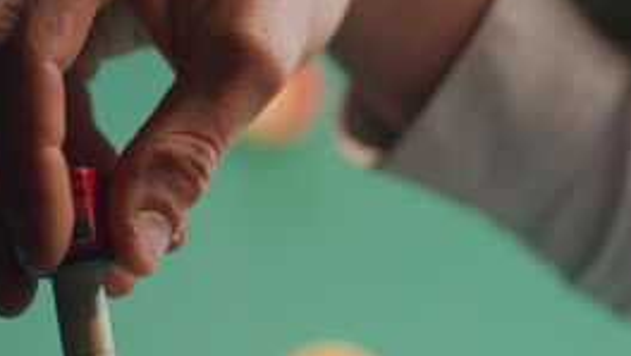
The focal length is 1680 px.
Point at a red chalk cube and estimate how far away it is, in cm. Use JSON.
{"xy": [84, 216], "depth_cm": 38.8}
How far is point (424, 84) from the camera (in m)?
0.551
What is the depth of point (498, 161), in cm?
57.5
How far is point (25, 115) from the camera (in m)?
0.388
